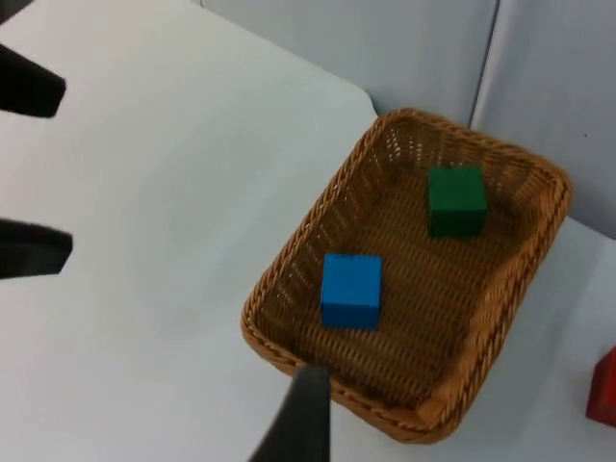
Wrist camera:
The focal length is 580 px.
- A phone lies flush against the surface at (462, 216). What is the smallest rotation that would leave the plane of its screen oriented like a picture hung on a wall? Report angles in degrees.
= 1
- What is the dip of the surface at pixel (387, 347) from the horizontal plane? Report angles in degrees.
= 1
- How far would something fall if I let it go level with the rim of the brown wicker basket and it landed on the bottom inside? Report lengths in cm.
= 5.6
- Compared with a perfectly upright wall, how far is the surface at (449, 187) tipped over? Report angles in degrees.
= 87
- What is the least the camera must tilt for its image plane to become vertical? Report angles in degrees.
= 58
